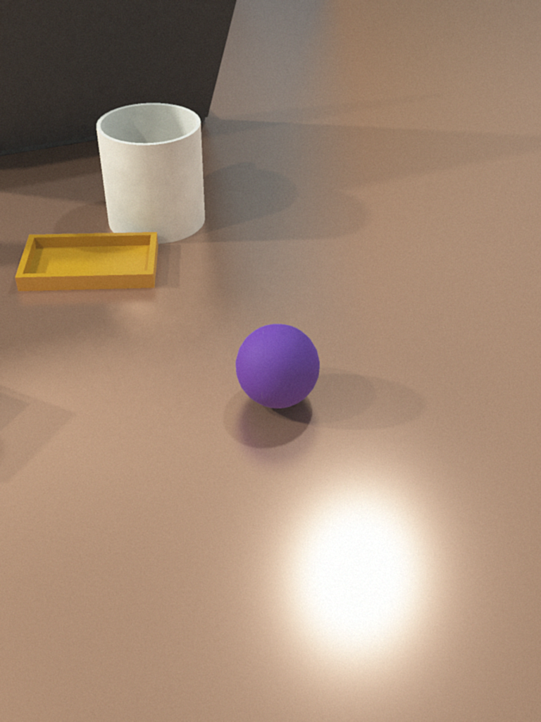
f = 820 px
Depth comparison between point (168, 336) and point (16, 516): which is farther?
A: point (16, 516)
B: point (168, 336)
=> B
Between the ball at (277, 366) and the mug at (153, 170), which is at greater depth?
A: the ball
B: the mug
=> B
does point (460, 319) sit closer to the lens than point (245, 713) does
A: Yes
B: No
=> B
